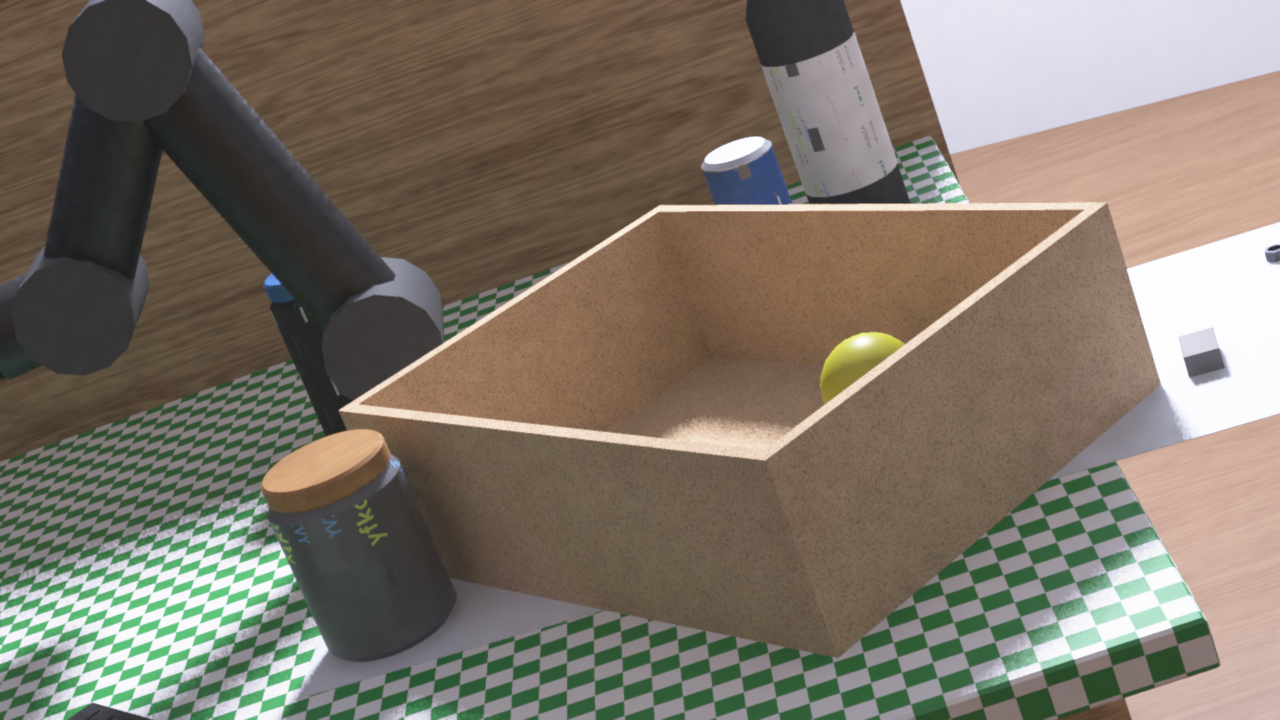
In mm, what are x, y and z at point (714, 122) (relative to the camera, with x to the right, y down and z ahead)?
(64, -203, 1978)

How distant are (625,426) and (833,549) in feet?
1.375

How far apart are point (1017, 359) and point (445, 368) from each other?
40.8cm

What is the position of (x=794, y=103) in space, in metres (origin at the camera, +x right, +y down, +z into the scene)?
(0.118, -0.196, 1.773)

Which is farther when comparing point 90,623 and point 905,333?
point 90,623

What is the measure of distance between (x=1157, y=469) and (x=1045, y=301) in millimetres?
1380

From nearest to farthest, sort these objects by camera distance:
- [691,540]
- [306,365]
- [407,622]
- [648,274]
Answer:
[691,540] → [407,622] → [648,274] → [306,365]

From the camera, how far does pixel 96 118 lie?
156.0 cm

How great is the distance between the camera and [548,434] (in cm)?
131.5

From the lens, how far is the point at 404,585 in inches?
54.98

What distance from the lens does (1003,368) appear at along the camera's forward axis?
4.231 feet

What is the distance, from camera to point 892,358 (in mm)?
1240

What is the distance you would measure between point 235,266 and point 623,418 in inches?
20.85

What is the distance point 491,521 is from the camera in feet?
4.629

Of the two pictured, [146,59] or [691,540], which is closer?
[691,540]

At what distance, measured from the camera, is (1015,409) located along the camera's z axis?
4.258 ft

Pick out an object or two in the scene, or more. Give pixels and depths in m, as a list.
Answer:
- jar (358, 546): 1.380 m

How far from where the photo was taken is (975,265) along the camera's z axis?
56.36 inches
